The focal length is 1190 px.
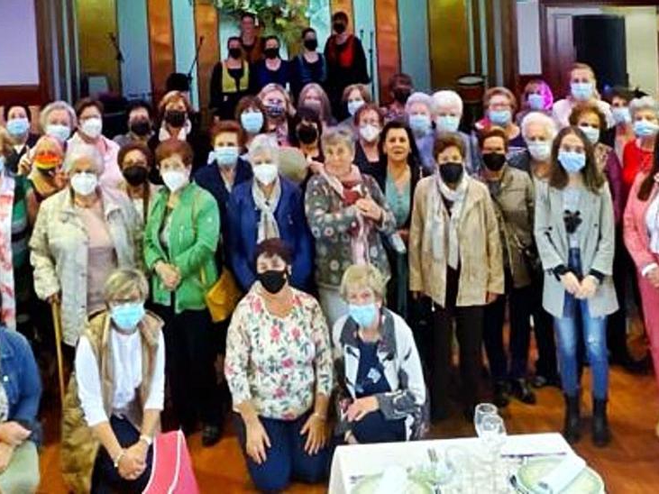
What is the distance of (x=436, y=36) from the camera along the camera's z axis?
13.2m

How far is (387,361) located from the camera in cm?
462

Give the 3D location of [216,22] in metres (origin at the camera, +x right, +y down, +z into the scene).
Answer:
(-1.24, -2.46, 13.12)

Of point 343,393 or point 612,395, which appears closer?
point 343,393

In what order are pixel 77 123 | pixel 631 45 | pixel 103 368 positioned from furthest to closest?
pixel 631 45 > pixel 77 123 > pixel 103 368

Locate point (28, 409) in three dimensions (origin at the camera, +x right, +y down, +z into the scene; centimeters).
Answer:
(-110, 60, 437)

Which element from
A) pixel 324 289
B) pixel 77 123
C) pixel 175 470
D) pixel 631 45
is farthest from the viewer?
pixel 631 45

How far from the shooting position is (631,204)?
519cm

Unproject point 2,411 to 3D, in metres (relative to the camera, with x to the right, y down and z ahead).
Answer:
(-1.19, 0.60, 4.35)

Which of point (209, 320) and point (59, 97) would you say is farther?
point (59, 97)

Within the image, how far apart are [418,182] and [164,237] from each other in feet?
3.92

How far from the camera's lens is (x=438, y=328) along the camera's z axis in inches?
220

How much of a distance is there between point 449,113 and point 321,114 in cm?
92

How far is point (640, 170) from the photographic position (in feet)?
18.9

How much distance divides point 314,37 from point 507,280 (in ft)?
16.3

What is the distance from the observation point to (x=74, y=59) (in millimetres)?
10382

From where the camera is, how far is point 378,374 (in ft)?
15.2

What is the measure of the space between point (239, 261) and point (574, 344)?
5.12 ft

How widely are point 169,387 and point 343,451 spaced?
7.81 ft

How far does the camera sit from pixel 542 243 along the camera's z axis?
5.30 m

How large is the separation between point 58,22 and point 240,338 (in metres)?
5.87

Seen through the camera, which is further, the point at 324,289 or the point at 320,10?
the point at 320,10

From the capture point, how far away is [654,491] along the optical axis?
485 cm
